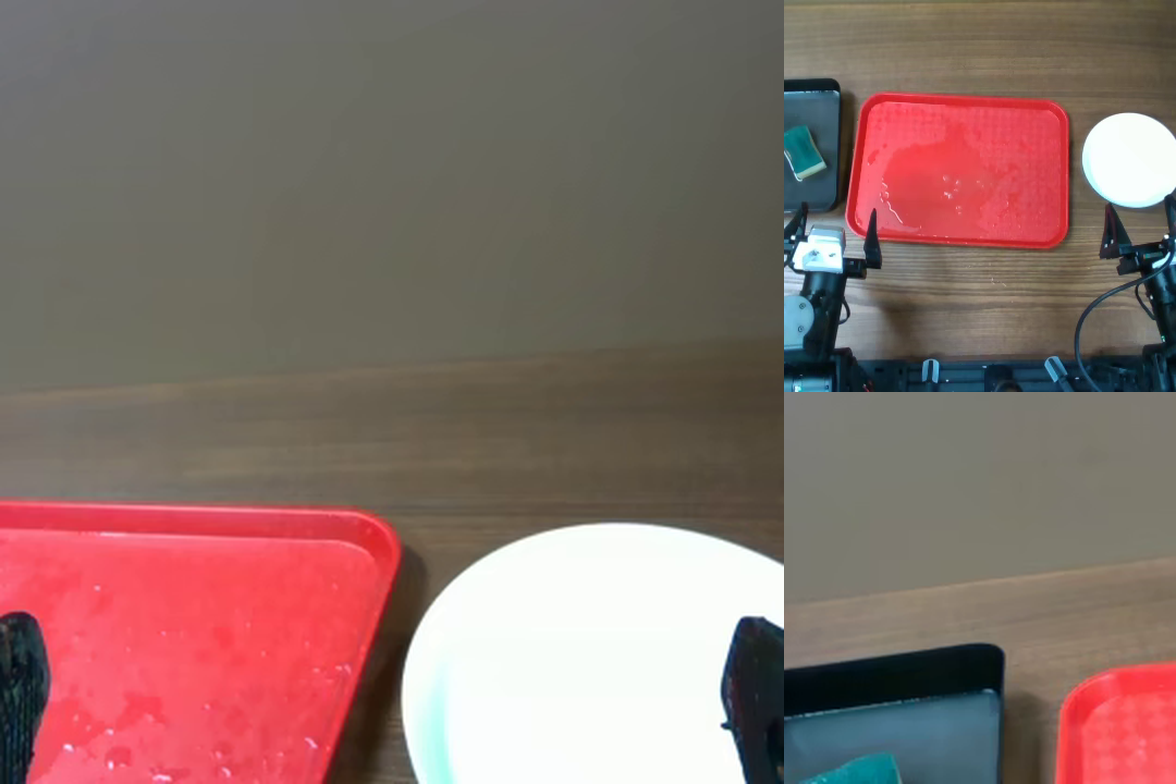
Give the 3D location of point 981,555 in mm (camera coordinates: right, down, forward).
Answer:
(4, -32, 631)

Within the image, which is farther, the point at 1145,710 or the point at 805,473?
the point at 805,473

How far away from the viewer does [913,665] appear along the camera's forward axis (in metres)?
0.437

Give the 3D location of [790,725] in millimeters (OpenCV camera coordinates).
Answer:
(-129, 97, 453)

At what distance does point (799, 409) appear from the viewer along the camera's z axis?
0.589m

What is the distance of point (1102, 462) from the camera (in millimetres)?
577

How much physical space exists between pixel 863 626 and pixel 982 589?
0.117 metres

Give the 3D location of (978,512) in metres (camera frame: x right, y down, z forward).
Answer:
(0.002, -0.073, 0.612)

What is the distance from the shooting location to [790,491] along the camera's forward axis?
62.4 cm

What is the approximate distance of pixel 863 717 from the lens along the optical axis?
0.441 metres

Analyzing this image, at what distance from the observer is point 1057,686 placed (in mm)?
437

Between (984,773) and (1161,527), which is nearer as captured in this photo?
(984,773)

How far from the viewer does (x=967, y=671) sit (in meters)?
0.435

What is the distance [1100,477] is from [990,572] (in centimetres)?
14.9

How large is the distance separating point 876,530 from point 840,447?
0.273 feet

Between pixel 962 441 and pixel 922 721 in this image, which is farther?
pixel 962 441

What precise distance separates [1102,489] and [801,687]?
1.058 feet

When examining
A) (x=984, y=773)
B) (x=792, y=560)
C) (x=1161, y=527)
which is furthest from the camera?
(x=792, y=560)

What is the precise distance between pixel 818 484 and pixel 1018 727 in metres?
0.333

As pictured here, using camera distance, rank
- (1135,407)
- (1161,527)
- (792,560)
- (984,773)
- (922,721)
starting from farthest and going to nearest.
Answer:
(792,560)
(1161,527)
(1135,407)
(922,721)
(984,773)

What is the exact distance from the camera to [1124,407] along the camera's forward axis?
554mm

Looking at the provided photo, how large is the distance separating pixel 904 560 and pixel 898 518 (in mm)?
45

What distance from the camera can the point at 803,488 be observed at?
0.620m
